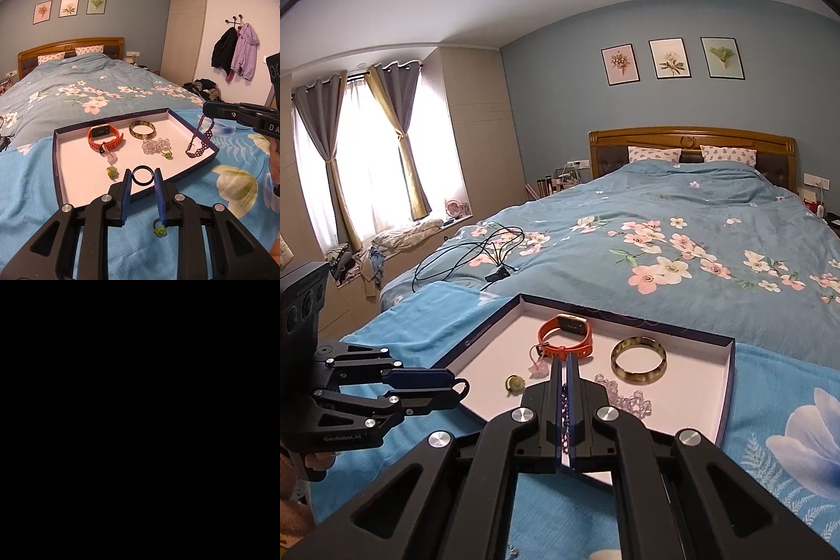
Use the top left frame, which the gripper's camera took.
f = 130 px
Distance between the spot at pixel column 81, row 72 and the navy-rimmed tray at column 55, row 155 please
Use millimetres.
roughly 1190 millimeters
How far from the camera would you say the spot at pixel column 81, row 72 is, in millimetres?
roughly 1076 millimeters
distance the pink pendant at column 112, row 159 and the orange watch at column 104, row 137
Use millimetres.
roughly 65 millimeters
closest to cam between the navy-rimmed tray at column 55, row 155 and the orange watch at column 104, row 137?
the navy-rimmed tray
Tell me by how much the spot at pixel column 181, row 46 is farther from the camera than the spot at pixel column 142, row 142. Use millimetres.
roughly 1506 millimeters
